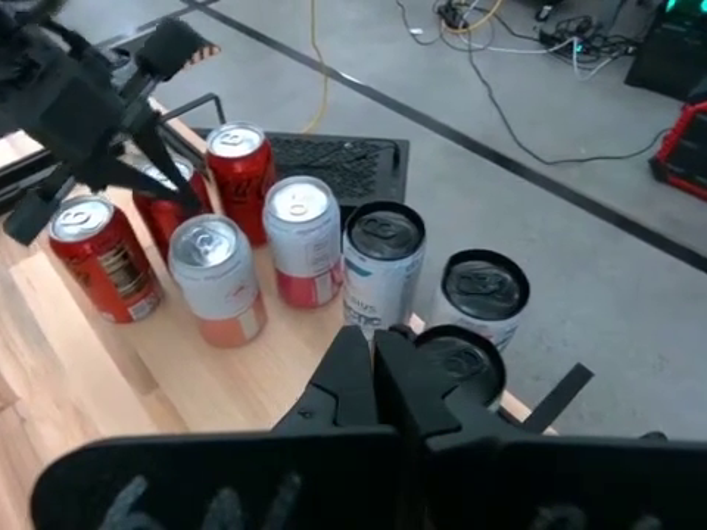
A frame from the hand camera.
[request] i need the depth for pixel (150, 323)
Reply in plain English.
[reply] Looks like 45.6 cm.
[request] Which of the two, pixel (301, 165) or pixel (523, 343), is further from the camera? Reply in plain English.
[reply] pixel (523, 343)
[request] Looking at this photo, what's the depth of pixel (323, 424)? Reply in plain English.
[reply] 6.2 cm.
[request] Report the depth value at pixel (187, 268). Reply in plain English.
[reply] 36.3 cm, roughly.
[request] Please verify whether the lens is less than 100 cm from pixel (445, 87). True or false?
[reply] False.
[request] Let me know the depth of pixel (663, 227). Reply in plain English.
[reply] 173.7 cm or so.
